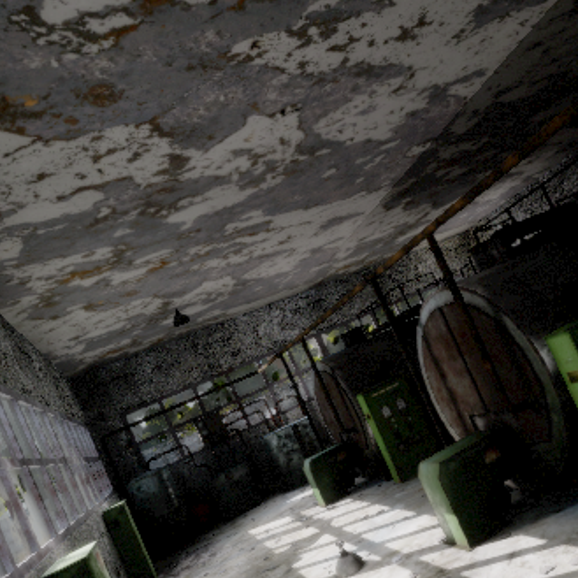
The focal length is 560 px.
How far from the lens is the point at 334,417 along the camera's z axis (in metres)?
15.1

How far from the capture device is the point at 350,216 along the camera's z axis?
609 inches

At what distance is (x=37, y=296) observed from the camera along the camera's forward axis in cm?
1188

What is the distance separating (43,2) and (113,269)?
7312 mm

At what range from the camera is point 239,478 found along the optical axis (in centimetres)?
2047

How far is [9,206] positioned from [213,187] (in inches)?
121

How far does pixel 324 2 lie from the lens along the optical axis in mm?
6428

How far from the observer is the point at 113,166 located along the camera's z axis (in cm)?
816

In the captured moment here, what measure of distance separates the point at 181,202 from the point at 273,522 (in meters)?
10.3

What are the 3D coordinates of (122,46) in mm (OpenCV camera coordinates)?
(-1536, -2318, 6018)

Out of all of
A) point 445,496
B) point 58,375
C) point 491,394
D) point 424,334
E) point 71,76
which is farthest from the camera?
point 58,375

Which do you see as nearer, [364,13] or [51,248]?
[364,13]

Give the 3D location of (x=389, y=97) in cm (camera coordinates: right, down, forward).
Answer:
(170, -310, 928)

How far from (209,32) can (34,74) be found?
1717mm

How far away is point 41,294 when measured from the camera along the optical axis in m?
11.9

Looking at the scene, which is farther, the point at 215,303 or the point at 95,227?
the point at 215,303

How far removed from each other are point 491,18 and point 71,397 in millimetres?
16060

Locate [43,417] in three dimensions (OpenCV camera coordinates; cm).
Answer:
(-486, 267, 1234)

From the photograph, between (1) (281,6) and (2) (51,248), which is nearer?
(1) (281,6)

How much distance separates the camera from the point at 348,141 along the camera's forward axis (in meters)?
10.4

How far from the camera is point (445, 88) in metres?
9.77

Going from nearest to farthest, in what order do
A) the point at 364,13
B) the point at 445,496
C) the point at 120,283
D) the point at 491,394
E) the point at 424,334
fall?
1. the point at 364,13
2. the point at 445,496
3. the point at 491,394
4. the point at 424,334
5. the point at 120,283

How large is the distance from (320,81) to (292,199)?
4340 millimetres
